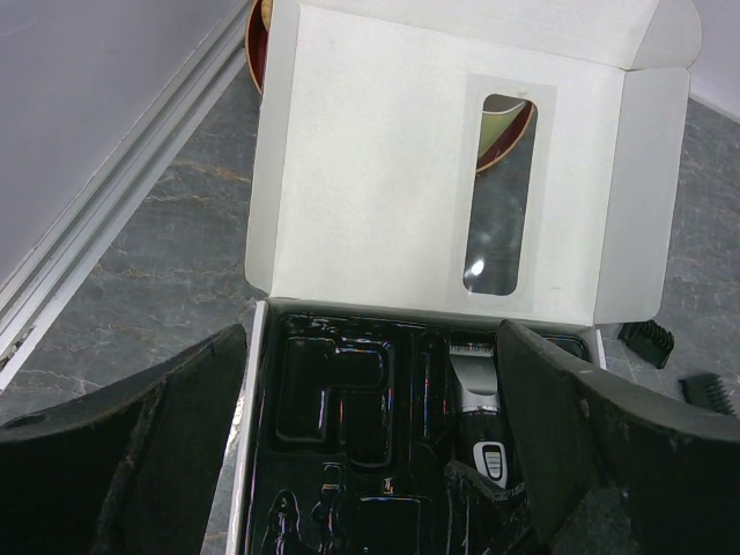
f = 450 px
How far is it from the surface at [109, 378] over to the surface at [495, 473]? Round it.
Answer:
roughly 29 cm
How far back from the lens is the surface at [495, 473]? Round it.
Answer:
Somewhere near 31 cm.
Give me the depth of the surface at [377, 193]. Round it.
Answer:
I'd say 33 cm.
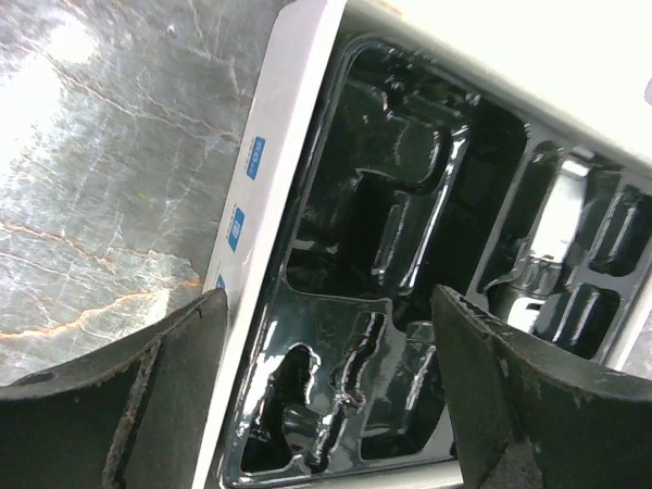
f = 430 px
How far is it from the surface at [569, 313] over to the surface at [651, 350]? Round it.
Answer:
roughly 27 cm
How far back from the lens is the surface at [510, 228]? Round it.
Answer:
Somewhere near 21 cm.
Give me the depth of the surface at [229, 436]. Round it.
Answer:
I'd say 17 cm.
